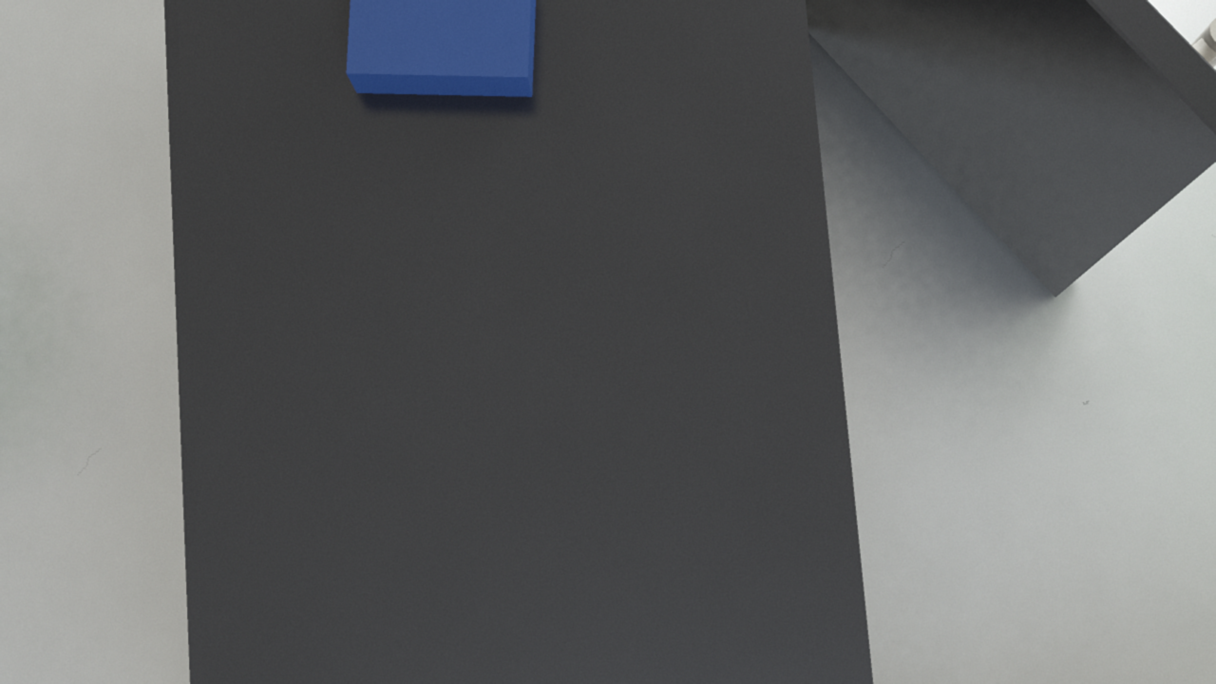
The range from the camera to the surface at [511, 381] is 52.6cm.
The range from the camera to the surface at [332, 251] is 53.3cm.
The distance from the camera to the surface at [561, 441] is 52.2cm.
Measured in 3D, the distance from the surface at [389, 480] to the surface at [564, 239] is 8.7cm.
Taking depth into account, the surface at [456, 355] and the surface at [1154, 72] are 22.4cm apart.
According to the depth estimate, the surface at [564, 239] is 53.2cm from the camera.
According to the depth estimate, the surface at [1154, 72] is 53.8cm from the camera.
